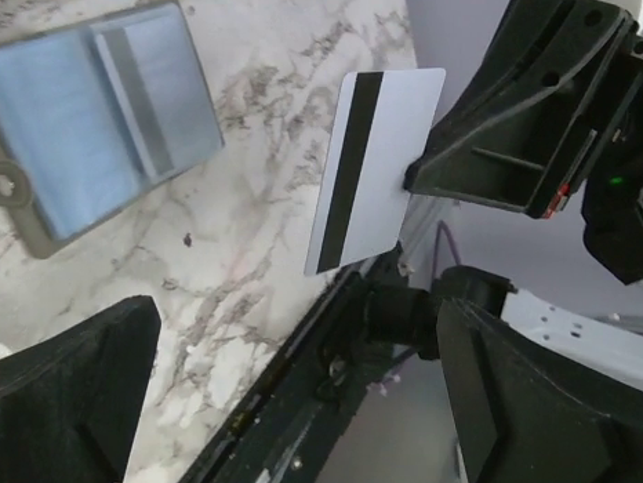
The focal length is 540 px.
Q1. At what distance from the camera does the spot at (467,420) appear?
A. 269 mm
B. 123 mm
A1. B

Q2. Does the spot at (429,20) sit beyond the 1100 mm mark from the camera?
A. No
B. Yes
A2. A

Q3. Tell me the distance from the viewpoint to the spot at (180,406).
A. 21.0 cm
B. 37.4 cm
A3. B

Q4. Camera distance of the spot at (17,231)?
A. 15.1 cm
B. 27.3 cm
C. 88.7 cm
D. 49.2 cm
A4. B

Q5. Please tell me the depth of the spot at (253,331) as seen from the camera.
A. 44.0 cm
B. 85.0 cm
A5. A

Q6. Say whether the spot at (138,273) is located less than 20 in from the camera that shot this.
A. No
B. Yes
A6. B

